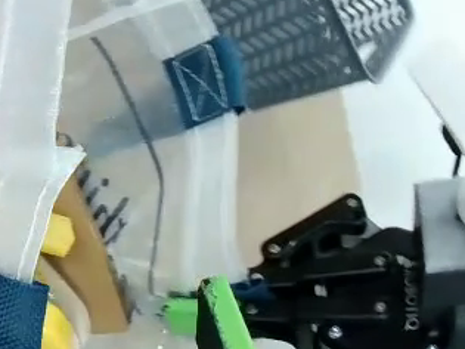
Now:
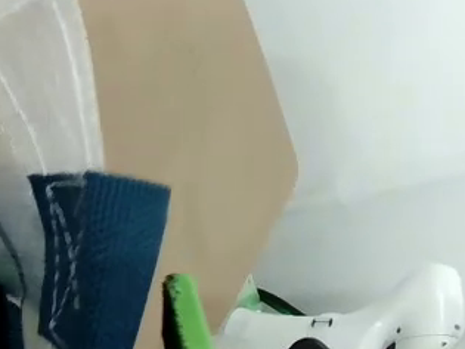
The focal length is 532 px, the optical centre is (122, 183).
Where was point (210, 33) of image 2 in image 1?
[303, 108]
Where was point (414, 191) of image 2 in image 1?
out of view
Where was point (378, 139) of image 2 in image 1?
hidden
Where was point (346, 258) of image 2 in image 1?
out of view
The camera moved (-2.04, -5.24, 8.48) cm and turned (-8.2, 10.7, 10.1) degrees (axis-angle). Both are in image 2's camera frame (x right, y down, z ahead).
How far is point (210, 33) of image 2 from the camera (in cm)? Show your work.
Same point in image 1: (303, 108)
Lens distortion: too large to triangulate
Estimated depth ≈ 63.2 cm
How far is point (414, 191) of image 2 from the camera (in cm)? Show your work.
Same point in image 1: out of view, so can't triangulate
Estimated depth ≈ 114.6 cm
